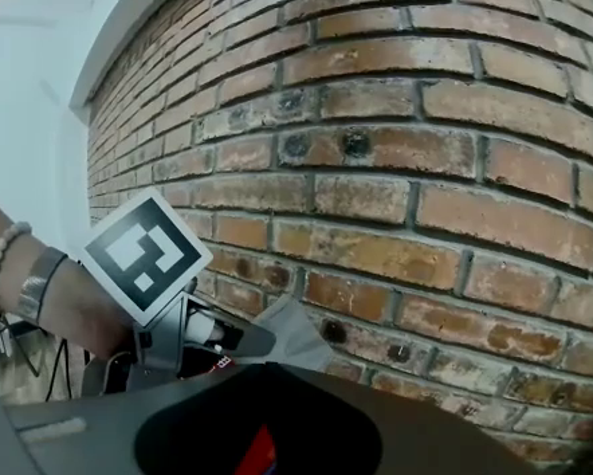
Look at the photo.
How far from the camera would you say the cloth at (297, 334) is? (Unit: inches) Return JSON. Answer: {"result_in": 8.3}
How far does the camera sit from the surface at (428, 302)? (Unit: inches) Return JSON. Answer: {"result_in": 8.1}
Camera-wise, the surface at (260, 150) or the surface at (117, 356), which is closer? Return JSON. Answer: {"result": "surface at (117, 356)"}
Estimate the true distance between the surface at (149, 320) and the cloth at (297, 334). (Unit: inches) Return JSON. Answer: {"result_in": 6.3}
Of the surface at (364, 222) and the surface at (236, 86), which has the smaller depth? Return JSON. Answer: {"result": "surface at (364, 222)"}
Relative to the camera, is the surface at (429, 156) nearer than the surface at (149, 320)? Return JSON. Answer: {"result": false}
